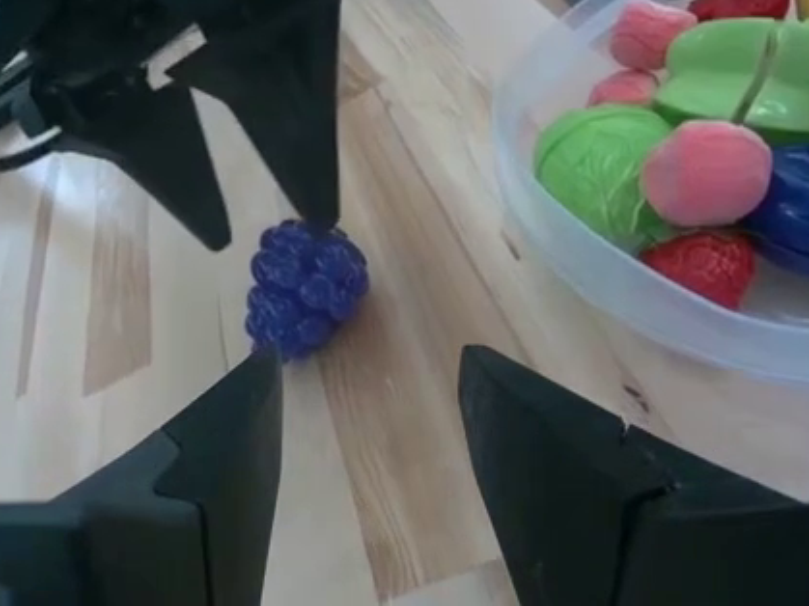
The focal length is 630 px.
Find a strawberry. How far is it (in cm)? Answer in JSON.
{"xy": [707, 259], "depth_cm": 17.9}
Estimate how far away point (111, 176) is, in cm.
46.6
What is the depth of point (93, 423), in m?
0.318
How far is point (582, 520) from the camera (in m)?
0.066
